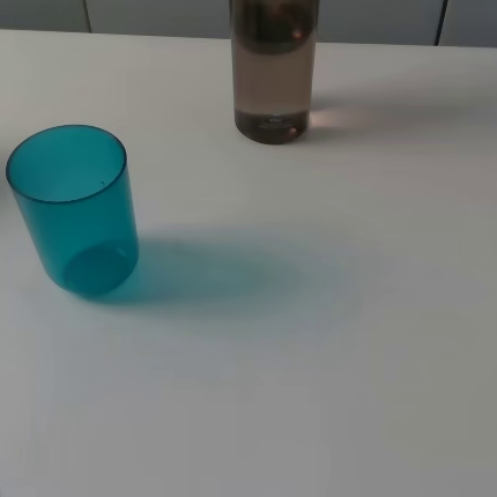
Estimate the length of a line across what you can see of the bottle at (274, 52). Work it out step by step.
Actual size ~ 6.0 cm
Edges: (232, 52), (313, 52)
Apparent size = 313 - 232 = 81 px
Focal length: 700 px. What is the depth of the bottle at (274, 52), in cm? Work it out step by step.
Distance = focal length * actual size / apparent size = 700 * 6.0 / 81 = 51.9 cm
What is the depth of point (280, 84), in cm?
53.5
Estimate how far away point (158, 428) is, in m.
0.40
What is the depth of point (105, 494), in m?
0.38
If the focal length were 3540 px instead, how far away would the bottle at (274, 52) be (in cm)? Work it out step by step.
Distance = focal length * actual size / apparent size = 3540 * 6.0 / 81 = 262.2 cm
